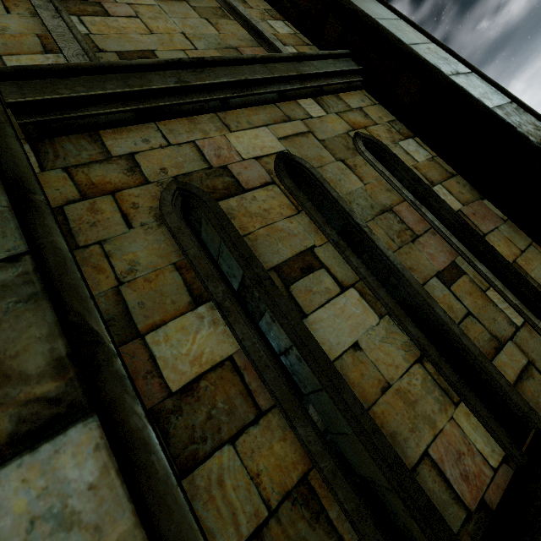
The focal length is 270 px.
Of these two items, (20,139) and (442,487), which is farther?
(20,139)

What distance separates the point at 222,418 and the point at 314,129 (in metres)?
2.53

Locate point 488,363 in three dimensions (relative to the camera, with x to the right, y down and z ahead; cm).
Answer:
(139, 60, 172)

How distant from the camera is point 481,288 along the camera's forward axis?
2.10 metres

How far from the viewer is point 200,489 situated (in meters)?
1.11

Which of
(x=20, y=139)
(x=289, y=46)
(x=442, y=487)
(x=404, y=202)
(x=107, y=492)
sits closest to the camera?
(x=107, y=492)

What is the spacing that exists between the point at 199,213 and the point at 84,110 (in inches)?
42.2

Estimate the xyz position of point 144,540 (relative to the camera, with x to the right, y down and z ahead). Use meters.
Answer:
(-0.29, 0.63, 0.63)

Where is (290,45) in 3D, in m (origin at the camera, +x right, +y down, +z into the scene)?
(0.25, -2.82, 3.39)

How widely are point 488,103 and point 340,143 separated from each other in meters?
1.46

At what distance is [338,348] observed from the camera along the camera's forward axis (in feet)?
5.13

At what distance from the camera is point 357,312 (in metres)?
1.72

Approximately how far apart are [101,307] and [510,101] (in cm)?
409

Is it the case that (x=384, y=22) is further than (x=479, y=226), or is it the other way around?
(x=384, y=22)

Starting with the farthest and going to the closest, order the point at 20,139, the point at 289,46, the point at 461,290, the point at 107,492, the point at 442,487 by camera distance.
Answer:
the point at 289,46 > the point at 461,290 > the point at 20,139 > the point at 442,487 > the point at 107,492

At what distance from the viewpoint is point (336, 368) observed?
1466 millimetres

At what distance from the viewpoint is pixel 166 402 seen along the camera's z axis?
1229mm

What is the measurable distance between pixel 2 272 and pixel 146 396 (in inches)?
29.0

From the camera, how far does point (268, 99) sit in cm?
259

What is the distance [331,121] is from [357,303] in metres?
2.00

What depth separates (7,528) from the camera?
589 mm

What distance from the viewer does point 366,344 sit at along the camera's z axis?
1.62 metres

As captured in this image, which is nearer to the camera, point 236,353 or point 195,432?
point 195,432
